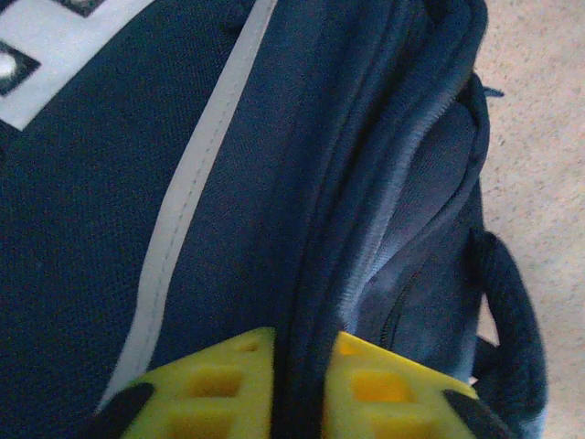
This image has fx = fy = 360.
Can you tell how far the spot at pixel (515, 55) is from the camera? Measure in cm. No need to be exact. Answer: I'd say 32 cm.
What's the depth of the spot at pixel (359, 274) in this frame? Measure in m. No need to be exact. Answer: Somewhere near 0.07 m.
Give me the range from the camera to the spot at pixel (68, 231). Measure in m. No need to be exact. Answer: Maybe 0.13 m.
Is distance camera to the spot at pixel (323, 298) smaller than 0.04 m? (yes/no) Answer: No
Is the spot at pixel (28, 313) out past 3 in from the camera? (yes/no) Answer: Yes
